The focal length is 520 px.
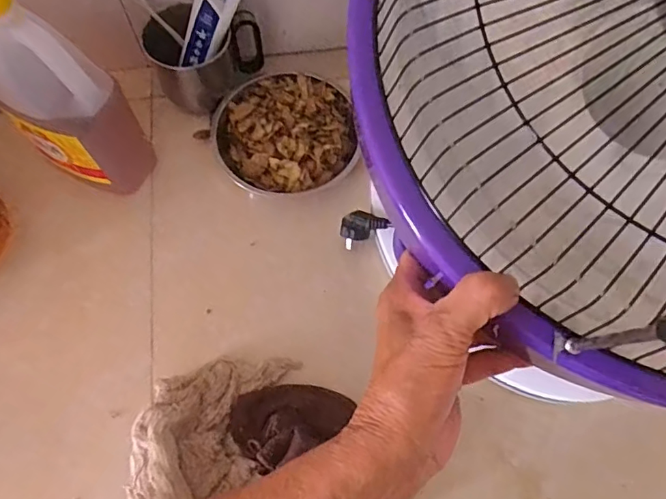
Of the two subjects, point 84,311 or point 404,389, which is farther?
point 84,311

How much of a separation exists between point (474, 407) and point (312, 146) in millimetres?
352

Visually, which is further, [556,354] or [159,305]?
[159,305]

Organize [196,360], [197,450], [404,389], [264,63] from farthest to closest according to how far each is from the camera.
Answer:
[264,63], [196,360], [197,450], [404,389]

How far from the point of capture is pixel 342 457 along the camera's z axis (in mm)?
252

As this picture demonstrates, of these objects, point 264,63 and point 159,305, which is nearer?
point 159,305

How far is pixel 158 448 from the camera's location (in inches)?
19.20

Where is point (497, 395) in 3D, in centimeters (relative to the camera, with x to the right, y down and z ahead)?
(17.8, 15.9, 57.0)

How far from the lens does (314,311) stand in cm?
59.5

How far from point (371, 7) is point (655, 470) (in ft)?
1.73

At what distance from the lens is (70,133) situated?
54.9 cm

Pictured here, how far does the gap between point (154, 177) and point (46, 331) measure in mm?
220

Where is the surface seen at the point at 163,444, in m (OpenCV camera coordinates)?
(-0.158, 0.182, 0.489)

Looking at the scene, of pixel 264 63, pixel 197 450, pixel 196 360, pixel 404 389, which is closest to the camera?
pixel 404 389

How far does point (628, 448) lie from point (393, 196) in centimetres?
44.0

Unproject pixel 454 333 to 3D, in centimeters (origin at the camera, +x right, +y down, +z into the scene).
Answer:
(5.9, 4.1, 25.4)

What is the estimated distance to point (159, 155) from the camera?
0.67 metres

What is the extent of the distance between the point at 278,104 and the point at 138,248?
0.25m

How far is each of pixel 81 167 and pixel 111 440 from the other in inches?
11.72

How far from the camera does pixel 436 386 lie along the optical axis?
0.831ft

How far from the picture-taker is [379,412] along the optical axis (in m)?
0.26

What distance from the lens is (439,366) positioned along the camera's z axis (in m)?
0.25

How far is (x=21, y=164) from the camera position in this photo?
0.71m
